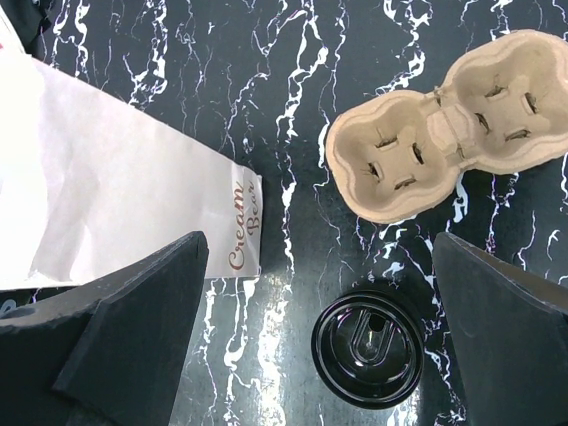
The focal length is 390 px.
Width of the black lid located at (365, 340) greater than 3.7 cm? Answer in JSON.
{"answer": true}
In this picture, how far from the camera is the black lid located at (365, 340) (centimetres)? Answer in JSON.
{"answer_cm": 31.9}
